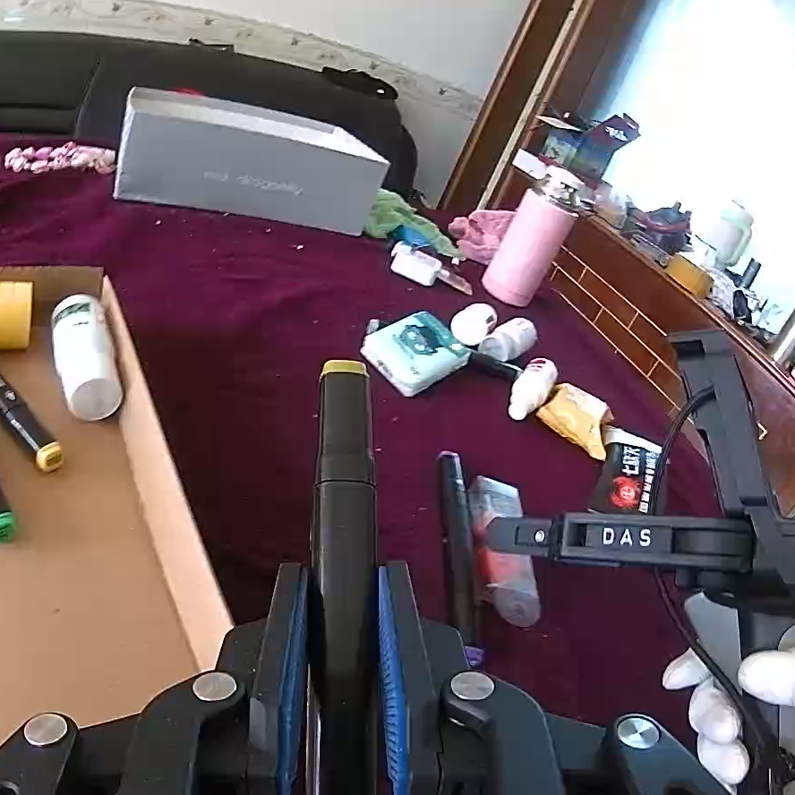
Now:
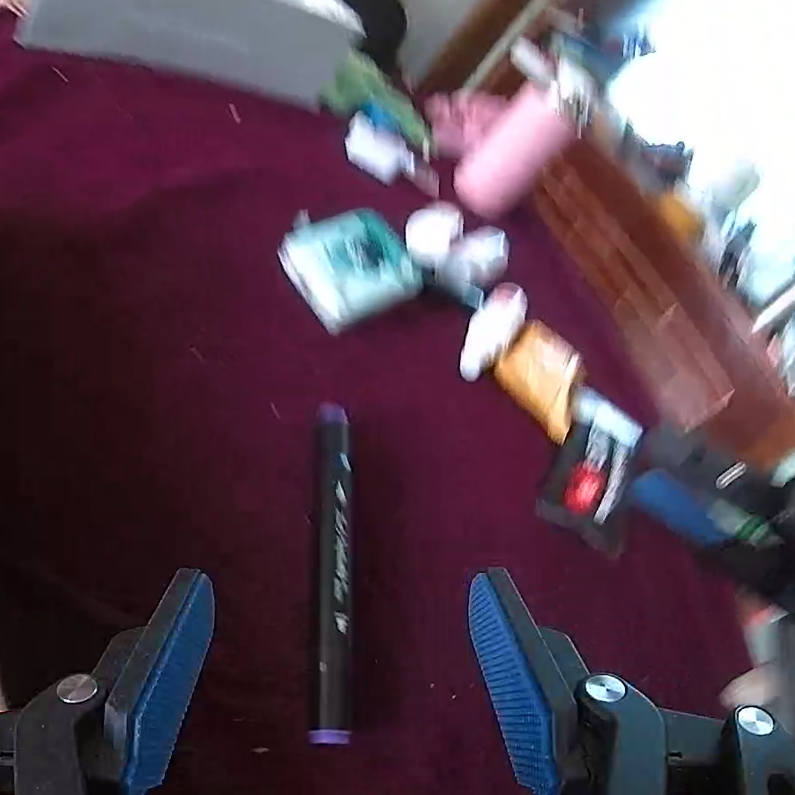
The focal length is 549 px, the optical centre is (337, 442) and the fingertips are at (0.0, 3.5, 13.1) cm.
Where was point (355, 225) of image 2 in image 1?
[415, 323]
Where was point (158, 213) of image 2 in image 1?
[261, 324]
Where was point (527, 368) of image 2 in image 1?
[565, 409]
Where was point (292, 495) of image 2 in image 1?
[417, 512]
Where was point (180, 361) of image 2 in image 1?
[302, 425]
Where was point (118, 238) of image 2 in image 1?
[235, 342]
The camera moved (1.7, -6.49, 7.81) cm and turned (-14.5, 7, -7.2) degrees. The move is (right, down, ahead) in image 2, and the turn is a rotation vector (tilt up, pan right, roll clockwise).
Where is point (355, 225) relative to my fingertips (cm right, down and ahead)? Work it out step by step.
In image 1: (415, 323)
Lens distortion: too large to triangulate
Depth ≈ 31.2 cm
Right of the camera ≈ 1.1 cm
Down from the camera ≈ -13.1 cm
Offset = (right, down, depth) − fingertips = (1.1, -13.1, 31.2) − (0.0, 3.5, 13.1) = (1.1, -16.6, 18.1) cm
Between the fingers? no
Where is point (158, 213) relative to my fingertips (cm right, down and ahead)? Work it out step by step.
In image 1: (261, 324)
Lens distortion: too large to triangulate
Depth ≈ 27.4 cm
Right of the camera ≈ -9.9 cm
Down from the camera ≈ -12.7 cm
Offset = (right, down, depth) − fingertips = (-9.9, -12.7, 27.4) − (0.0, 3.5, 13.1) = (-9.9, -16.2, 14.3) cm
Between the fingers? no
